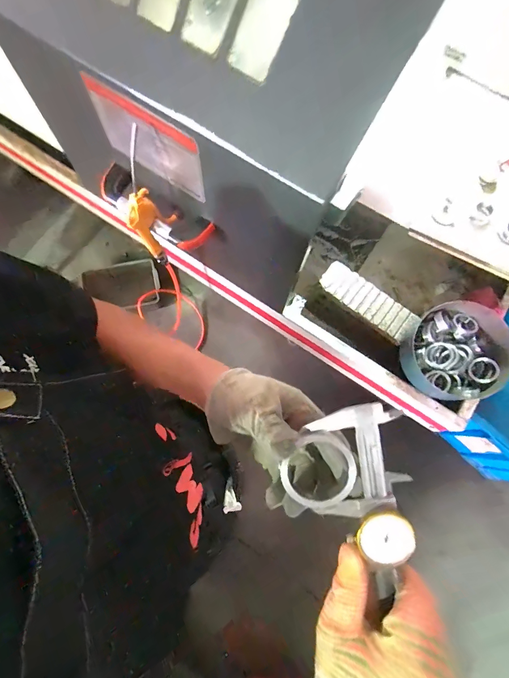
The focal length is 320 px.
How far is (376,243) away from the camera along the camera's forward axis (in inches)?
37.39

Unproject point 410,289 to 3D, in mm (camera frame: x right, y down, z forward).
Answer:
(414, -128, 908)

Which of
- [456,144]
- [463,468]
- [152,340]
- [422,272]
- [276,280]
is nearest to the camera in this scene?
[152,340]

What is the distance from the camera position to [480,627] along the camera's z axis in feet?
4.394

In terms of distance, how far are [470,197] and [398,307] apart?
25.6cm

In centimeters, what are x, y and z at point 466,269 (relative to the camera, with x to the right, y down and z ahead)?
(56.4, -18.0, 92.1)

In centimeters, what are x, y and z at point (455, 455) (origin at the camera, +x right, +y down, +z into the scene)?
(93.0, 55.0, 152.0)

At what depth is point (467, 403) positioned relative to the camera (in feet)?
2.308

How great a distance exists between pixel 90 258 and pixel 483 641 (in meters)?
2.466

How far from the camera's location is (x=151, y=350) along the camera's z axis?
0.333 metres

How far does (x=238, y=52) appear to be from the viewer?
380 millimetres

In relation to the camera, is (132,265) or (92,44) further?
(132,265)

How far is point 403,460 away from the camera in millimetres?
1642

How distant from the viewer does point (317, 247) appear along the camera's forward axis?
961 mm

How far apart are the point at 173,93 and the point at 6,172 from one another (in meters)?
1.493

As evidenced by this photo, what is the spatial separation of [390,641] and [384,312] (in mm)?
667

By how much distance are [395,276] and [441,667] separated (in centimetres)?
86.9

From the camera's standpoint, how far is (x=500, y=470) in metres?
1.272

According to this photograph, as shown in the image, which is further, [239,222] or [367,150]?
[367,150]

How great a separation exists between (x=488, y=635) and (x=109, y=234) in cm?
247.4

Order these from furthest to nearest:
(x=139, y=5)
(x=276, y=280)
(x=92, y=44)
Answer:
(x=276, y=280) > (x=92, y=44) > (x=139, y=5)

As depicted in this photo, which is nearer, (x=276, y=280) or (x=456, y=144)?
(x=276, y=280)

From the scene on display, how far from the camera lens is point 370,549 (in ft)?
0.710
